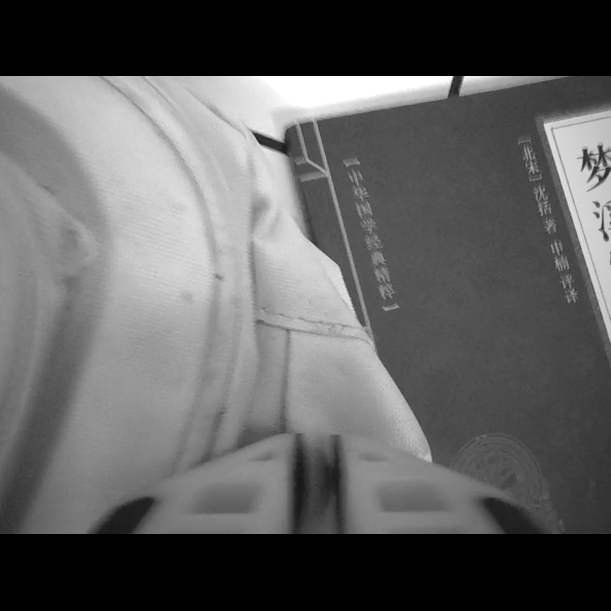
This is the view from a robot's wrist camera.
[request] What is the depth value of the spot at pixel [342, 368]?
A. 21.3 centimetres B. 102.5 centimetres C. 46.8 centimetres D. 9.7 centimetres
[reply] D
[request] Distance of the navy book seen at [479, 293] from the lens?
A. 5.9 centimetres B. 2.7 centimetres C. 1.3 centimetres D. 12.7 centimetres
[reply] D
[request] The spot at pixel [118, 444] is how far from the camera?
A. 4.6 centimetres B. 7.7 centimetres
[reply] B
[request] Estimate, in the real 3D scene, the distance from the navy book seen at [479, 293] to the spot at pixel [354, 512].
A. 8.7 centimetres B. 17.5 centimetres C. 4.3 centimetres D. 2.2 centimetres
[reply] A
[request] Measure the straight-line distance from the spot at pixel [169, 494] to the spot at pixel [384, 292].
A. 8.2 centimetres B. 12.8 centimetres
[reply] A
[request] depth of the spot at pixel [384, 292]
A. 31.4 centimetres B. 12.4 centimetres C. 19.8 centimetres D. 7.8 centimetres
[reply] B
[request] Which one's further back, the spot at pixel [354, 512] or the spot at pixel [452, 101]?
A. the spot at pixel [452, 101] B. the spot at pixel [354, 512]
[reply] A
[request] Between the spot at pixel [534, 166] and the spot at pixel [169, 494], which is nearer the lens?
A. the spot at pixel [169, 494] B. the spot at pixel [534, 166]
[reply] A
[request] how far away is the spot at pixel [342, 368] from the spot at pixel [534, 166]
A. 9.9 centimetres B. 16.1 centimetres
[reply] A
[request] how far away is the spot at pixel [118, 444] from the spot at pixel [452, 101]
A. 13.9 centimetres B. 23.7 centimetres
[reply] A
